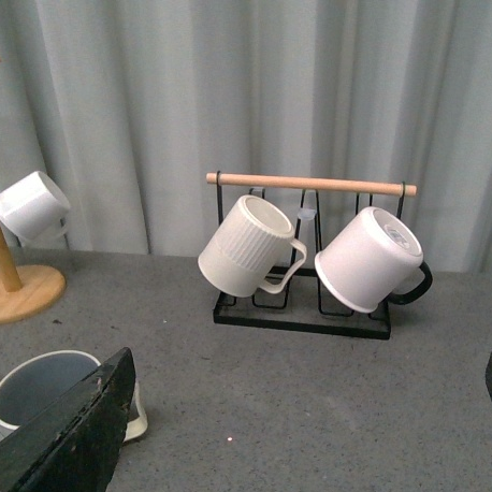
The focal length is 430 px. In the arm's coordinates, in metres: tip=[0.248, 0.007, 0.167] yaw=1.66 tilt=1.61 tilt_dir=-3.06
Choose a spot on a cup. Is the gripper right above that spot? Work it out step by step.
Cup: at (41, 388)
Where the gripper would land: below the image
Offset right in the image ≈ -0.212 m
Offset up in the image ≈ 0.200 m
Image right, in the arm's axes = (cos(yaw), sin(yaw)) = (cos(1.66), sin(1.66)) = (-0.089, 0.996)
Image up, in the arm's axes = (-sin(yaw), cos(yaw)) = (-0.996, -0.089)
Move = offset right × image right + offset up × image up = -0.212 × (-0.089, 0.996) + 0.200 × (-0.996, -0.089) = (-0.180, -0.229) m
Goal = tip + move = (0.248, 0.007) + (-0.180, -0.229) = (0.068, -0.222) m
Distance to move = √((-0.180)² + (-0.229)²) = 0.291 m
Lined up (within 0.02 m)? 0.291 ≥ 0.02, so no
